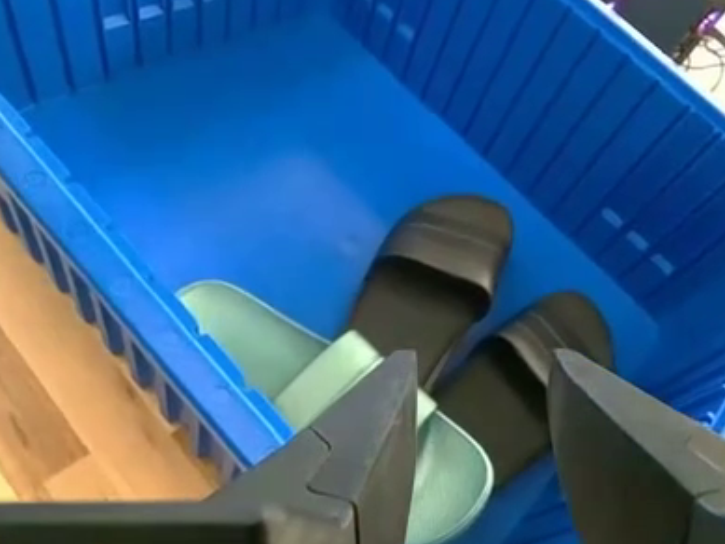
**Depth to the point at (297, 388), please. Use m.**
~0.390 meters

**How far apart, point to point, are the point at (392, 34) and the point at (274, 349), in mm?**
~383 millimeters

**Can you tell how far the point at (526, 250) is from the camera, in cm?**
~58.8 centimeters

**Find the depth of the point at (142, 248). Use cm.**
~49.6 centimeters

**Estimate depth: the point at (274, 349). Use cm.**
~43.9 centimeters

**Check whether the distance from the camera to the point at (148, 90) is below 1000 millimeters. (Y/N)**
Y

